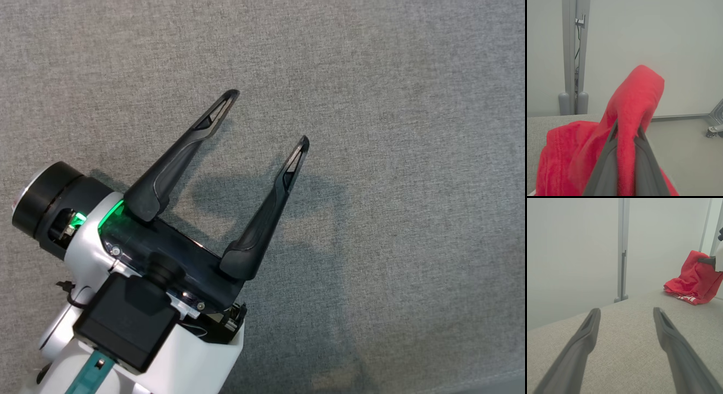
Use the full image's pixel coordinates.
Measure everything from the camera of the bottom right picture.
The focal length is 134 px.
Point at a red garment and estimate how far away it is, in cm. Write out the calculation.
Location: (694, 282)
Endpoints: (681, 269), (714, 296)
Span in pixels = √((714 - 681)² + (296 - 269)²) = 43 px
Actual span ≈ 14.9 cm
Distance from the camera = focal length × actual span / span in pixels = 134 × 14.9 / 43 = 46.4 cm
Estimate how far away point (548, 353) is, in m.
0.210
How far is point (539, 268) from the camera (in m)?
0.483
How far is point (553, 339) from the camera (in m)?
0.245
